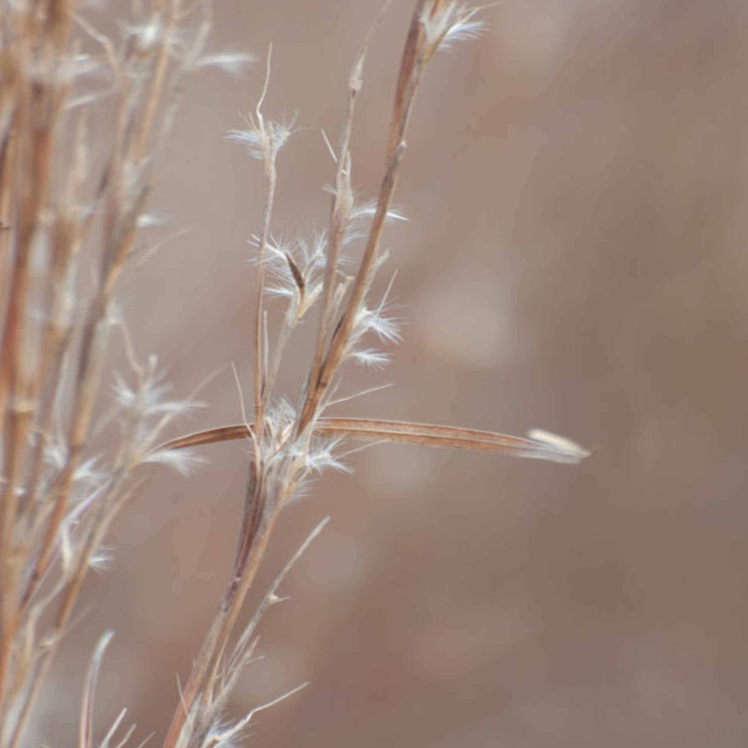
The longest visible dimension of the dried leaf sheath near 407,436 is 6 cm.
